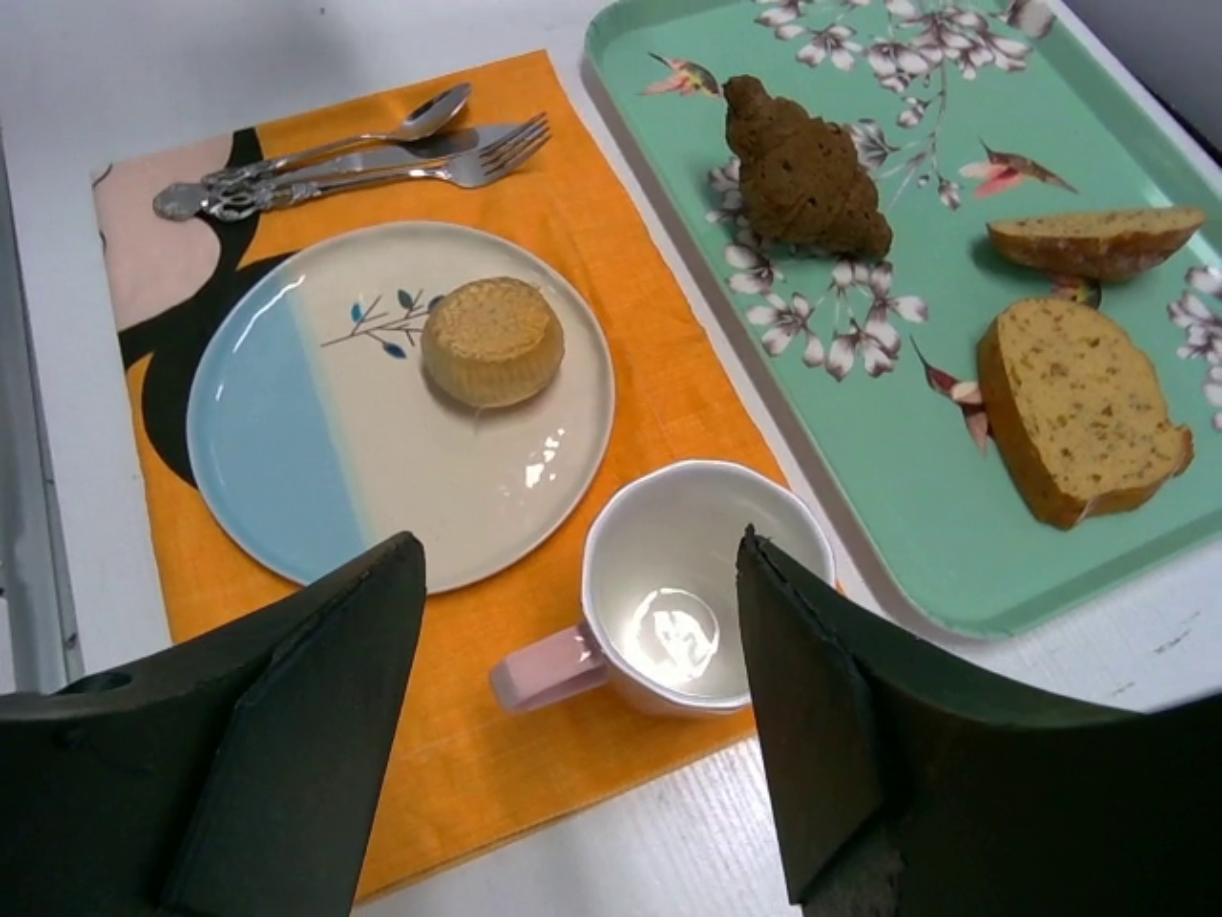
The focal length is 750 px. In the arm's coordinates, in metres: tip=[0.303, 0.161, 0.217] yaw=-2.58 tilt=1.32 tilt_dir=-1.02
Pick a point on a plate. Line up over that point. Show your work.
Plate: at (325, 444)
Spot straight below the gripper: (572, 655)
Error right in the picture ~ -0.124 m
Error up in the picture ~ 0.117 m
Picture right, in the arm's axes = (cos(yaw), sin(yaw)) = (cos(-2.58), sin(-2.58)) = (-0.846, -0.533)
Picture up, in the arm's axes = (-sin(yaw), cos(yaw)) = (0.533, -0.846)
Move = error right * picture right + error up * picture up = -0.124 * (-0.846, -0.533) + 0.117 * (0.533, -0.846) = (0.167, -0.033) m
Goal = tip + move = (0.303, 0.161) + (0.167, -0.033) = (0.470, 0.128) m
Length of the move = sqrt(0.167**2 + (-0.033)**2) = 0.170 m
Already lined up (within 0.02 m)? 0.170 >= 0.02, so no
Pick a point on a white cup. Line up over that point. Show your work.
White cup: at (659, 639)
Spot straight below the gripper: (572, 655)
Error right in the picture ~ 0.039 m
Error up in the picture ~ 0.024 m
Picture right, in the arm's axes = (cos(yaw), sin(yaw)) = (cos(-2.58), sin(-2.58)) = (-0.846, -0.533)
Picture up, in the arm's axes = (-sin(yaw), cos(yaw)) = (0.533, -0.846)
Move = error right * picture right + error up * picture up = 0.039 * (-0.846, -0.533) + 0.024 * (0.533, -0.846) = (-0.020, -0.041) m
Goal = tip + move = (0.303, 0.161) + (-0.020, -0.041) = (0.283, 0.120) m
Length of the move = sqrt((-0.020)**2 + (-0.041)**2) = 0.046 m
Already lined up (within 0.02 m)? 0.046 >= 0.02, so no
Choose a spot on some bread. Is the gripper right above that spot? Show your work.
Bread: at (1089, 438)
Spot straight below the gripper: (572, 655)
Error right in the picture ~ 0.248 m
Error up in the picture ~ 0.119 m
Picture right, in the arm's axes = (cos(yaw), sin(yaw)) = (cos(-2.58), sin(-2.58)) = (-0.846, -0.533)
Picture up, in the arm's axes = (-sin(yaw), cos(yaw)) = (0.533, -0.846)
Move = error right * picture right + error up * picture up = 0.248 * (-0.846, -0.533) + 0.119 * (0.533, -0.846) = (-0.146, -0.233) m
Goal = tip + move = (0.303, 0.161) + (-0.146, -0.233) = (0.157, -0.072) m
Length of the move = sqrt((-0.146)**2 + (-0.233)**2) = 0.275 m
Lined up (within 0.02 m)? 0.275 >= 0.02, so no
